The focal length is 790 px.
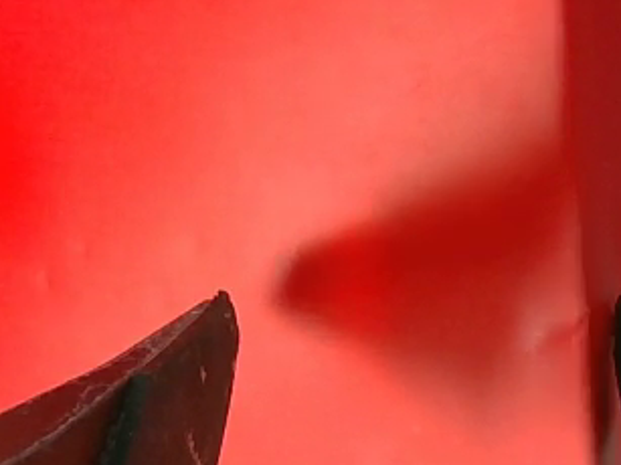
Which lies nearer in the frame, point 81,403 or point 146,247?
point 81,403

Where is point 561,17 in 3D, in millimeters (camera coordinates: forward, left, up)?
(115, -38, 33)

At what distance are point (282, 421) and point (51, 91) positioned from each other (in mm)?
89

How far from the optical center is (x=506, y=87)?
0.123 meters

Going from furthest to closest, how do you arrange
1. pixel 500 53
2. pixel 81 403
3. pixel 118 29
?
pixel 118 29, pixel 500 53, pixel 81 403

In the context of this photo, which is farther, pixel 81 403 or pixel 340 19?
pixel 340 19

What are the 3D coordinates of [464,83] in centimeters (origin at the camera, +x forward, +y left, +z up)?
(12.7, -2.5, 2.4)

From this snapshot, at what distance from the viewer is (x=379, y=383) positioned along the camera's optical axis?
0.515 feet

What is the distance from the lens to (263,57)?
0.487 ft

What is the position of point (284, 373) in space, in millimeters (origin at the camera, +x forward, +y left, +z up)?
(172, 5, -30)

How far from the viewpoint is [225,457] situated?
19.1 cm

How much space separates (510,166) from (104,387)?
0.070m

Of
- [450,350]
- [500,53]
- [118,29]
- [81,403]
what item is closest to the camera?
[81,403]

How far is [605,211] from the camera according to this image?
0.137m

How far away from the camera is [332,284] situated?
0.512ft

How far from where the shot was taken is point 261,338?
17.2cm

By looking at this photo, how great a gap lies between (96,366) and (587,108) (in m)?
0.137

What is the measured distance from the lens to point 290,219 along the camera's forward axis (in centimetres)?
15.7

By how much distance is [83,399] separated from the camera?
0.102 metres

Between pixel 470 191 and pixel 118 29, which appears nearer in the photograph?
pixel 470 191

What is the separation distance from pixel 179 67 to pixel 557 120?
0.078m

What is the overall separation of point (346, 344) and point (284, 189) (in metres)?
0.033
